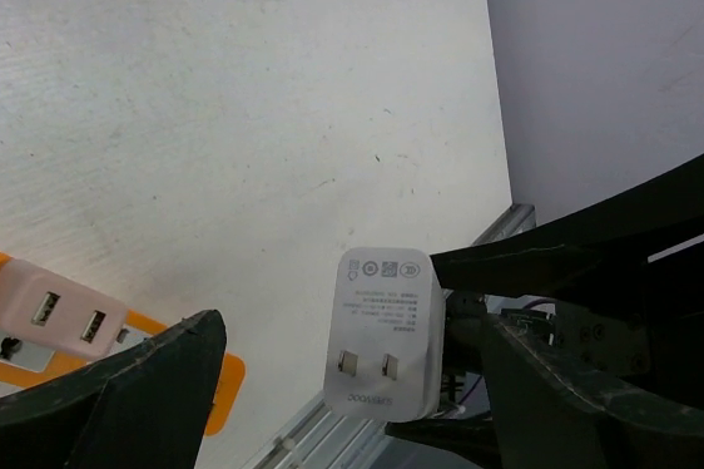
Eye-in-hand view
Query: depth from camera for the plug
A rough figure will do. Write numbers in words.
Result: sixteen centimetres
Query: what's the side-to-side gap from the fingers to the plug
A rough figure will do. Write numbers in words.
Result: right one centimetre
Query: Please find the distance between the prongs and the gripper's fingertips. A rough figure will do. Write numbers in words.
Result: two centimetres
